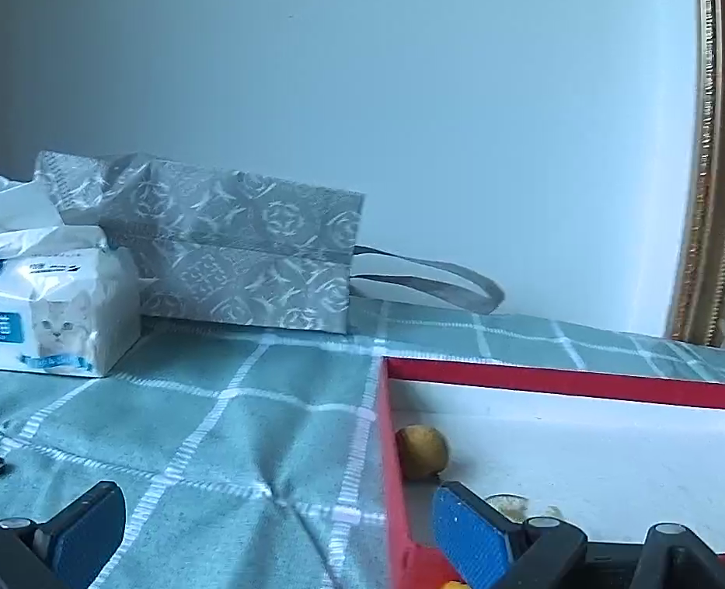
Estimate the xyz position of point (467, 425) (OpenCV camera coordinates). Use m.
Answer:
(0.065, 0.078, 0.345)

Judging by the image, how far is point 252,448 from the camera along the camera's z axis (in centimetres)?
29.2

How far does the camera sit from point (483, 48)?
698 millimetres

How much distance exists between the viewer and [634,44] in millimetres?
676

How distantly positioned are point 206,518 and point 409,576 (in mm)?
98

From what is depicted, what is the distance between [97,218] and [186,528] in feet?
0.983

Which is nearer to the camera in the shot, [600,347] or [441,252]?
[600,347]

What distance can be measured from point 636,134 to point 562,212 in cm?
15.6

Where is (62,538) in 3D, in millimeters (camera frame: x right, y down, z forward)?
(-54, 44, 88)

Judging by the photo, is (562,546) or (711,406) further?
(711,406)

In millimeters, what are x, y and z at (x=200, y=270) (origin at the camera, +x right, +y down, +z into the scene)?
(-130, -20, 459)

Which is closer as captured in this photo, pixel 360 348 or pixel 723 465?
pixel 723 465

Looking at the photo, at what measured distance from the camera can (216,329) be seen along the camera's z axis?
468mm

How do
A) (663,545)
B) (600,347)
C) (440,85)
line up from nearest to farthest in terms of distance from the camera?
(663,545), (600,347), (440,85)

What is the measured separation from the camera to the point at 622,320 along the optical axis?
765mm

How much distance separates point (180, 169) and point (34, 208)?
14.2 cm

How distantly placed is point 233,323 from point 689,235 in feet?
1.823

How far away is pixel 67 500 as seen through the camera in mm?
225

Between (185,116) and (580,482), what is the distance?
669 mm

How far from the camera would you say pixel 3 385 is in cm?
32.0

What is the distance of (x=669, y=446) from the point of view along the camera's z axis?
13.33 inches

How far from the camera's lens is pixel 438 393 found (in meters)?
0.362

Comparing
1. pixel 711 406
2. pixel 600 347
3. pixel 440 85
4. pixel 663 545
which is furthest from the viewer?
pixel 440 85
